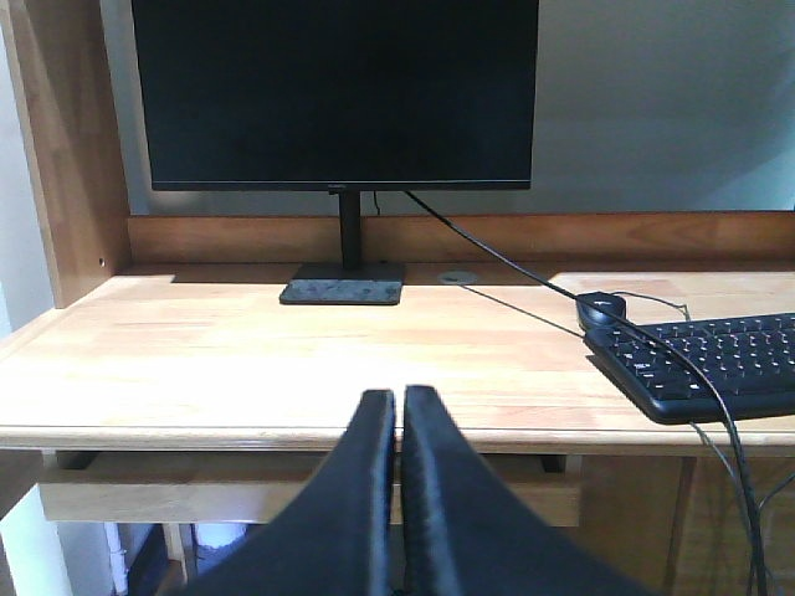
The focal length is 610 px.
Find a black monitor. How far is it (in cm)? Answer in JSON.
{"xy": [337, 93], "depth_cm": 85.8}
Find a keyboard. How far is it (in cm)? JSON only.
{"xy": [721, 360], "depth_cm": 63.9}
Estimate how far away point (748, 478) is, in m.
0.527
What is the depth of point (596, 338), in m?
0.685
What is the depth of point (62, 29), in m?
0.846
